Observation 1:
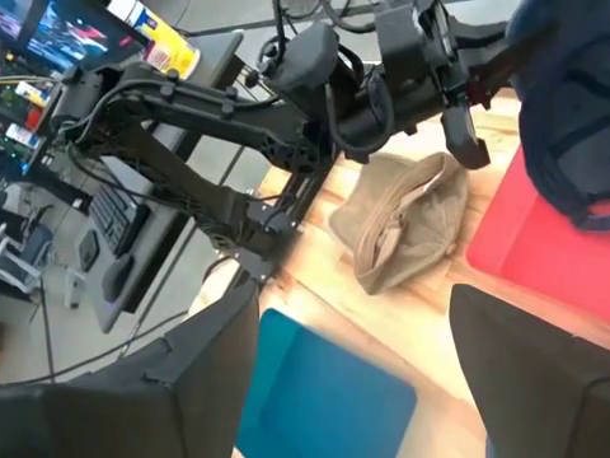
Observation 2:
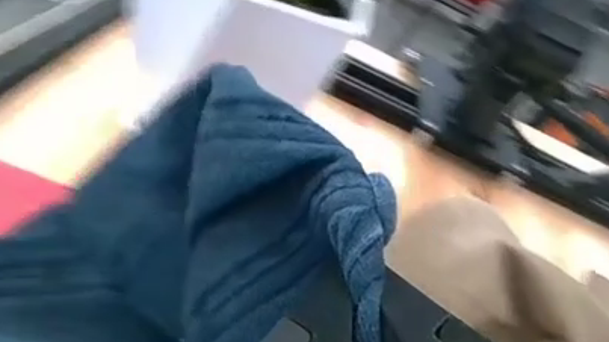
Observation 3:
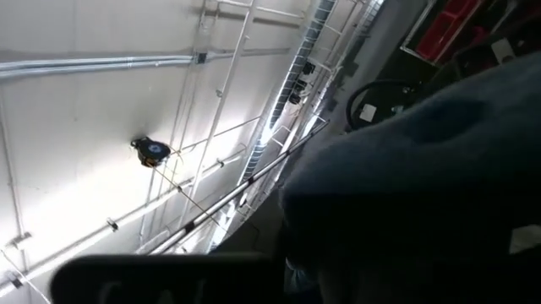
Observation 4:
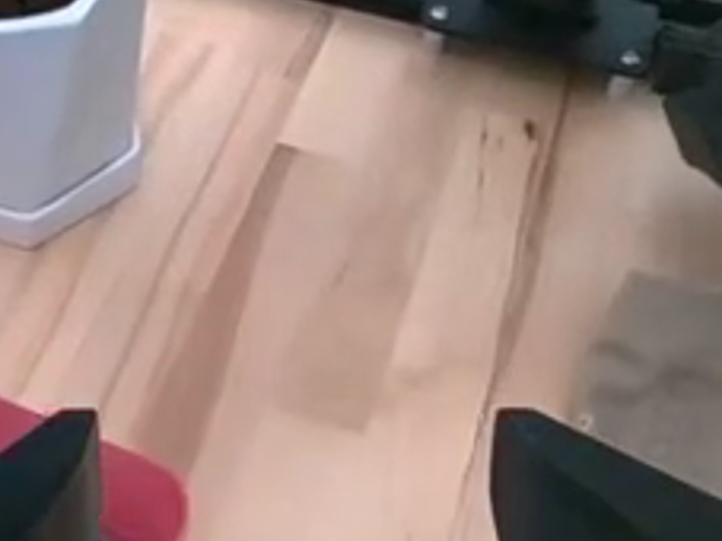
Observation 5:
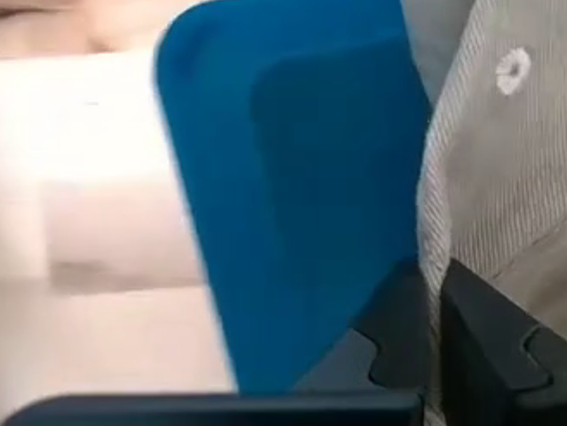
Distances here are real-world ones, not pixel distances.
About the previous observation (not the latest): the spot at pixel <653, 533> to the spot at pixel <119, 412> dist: 40.3cm.
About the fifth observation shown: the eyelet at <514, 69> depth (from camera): 9.8cm.
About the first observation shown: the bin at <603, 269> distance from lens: 39.3cm.
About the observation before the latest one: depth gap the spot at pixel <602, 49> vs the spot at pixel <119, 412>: 13.9cm.
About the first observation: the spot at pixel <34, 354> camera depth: 410.4cm.
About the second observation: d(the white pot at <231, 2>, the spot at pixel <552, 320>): 23.1cm.
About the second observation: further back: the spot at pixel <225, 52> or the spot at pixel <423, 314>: The spot at pixel <225, 52>.
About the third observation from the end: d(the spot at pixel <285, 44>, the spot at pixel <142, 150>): 257.2cm.
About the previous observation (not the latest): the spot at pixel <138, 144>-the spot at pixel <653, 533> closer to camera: The spot at pixel <653, 533>.
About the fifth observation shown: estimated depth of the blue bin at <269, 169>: 22.7cm.
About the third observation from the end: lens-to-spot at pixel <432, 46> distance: 378.9cm.
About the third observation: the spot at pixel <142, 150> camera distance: 282.3cm.
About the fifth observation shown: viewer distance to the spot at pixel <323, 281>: 23.3cm.
